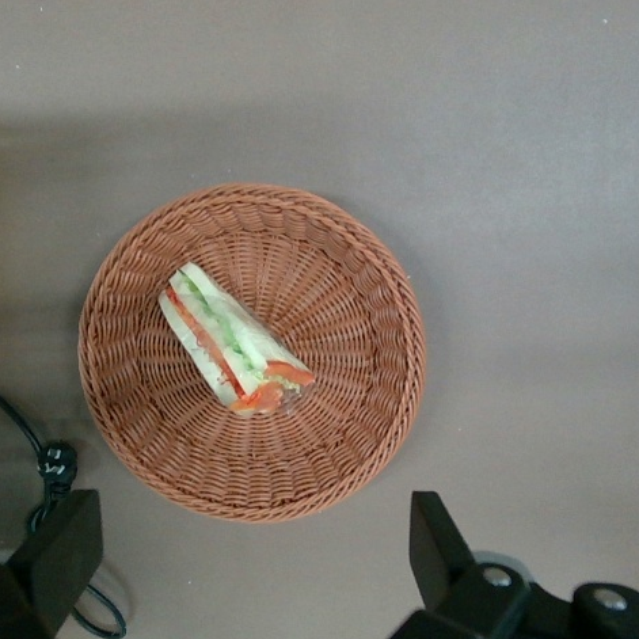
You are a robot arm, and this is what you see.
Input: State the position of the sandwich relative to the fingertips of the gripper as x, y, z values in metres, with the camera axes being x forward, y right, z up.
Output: [0.226, -0.034, 0.042]
